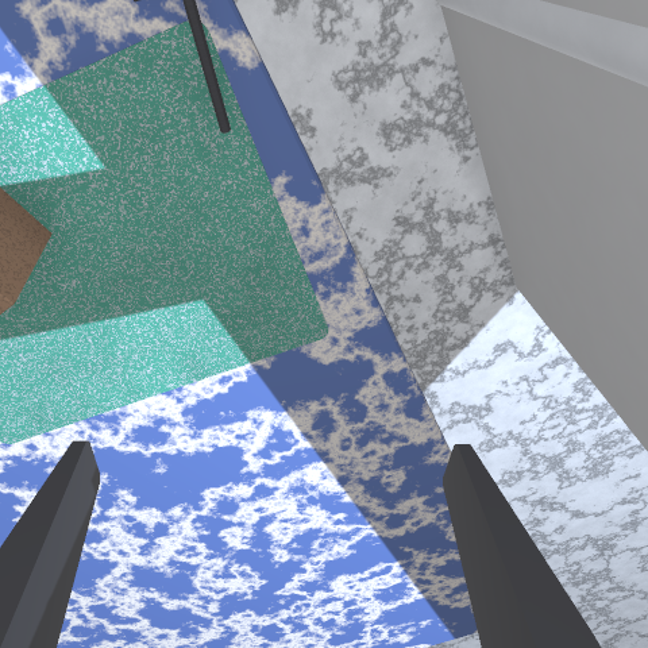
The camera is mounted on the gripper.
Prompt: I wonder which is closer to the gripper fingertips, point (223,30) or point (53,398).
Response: Pretty sure it's point (223,30).

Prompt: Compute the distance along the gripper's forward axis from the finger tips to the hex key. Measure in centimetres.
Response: 25.5 centimetres forward.

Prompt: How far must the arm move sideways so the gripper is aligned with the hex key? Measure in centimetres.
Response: Roughly 3.9 centimetres left for the hex key.

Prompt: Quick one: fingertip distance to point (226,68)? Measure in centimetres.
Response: Estimated at 26.5 centimetres.

